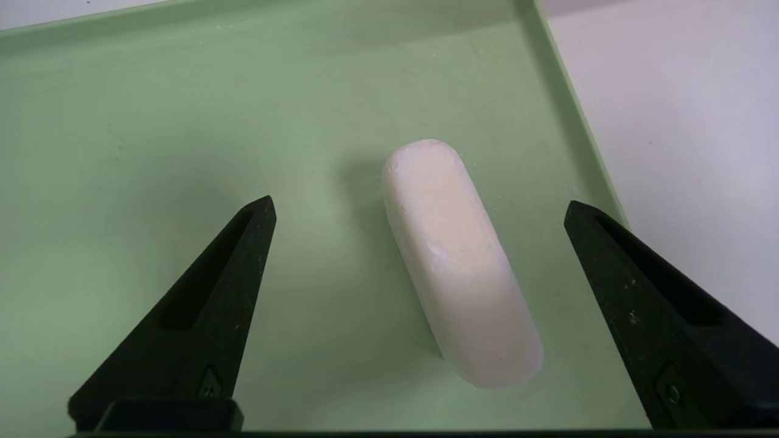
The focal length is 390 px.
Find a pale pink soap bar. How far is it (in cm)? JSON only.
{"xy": [477, 314], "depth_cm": 12.4}
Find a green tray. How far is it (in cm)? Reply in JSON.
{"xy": [190, 107], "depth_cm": 19.5}
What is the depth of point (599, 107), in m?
0.212
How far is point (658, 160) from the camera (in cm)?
20.7
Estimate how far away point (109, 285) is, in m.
0.175
